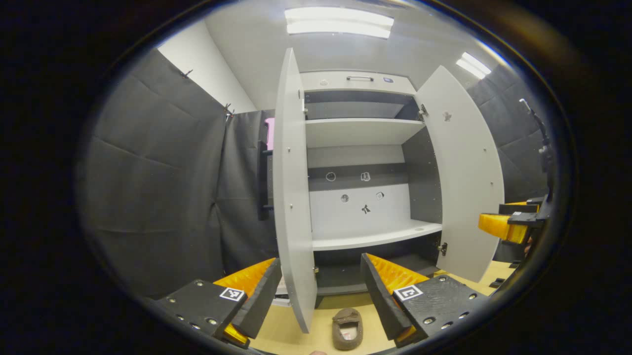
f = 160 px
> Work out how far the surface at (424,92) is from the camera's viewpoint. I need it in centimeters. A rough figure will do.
44cm.
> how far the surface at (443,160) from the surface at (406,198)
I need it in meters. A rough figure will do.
Around 0.36m.
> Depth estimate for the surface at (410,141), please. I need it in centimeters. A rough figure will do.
It's roughly 66cm from the lens.
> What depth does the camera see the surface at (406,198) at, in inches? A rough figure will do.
It's roughly 29in from the lens.
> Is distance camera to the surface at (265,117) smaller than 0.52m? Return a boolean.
False
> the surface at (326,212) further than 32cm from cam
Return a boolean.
True
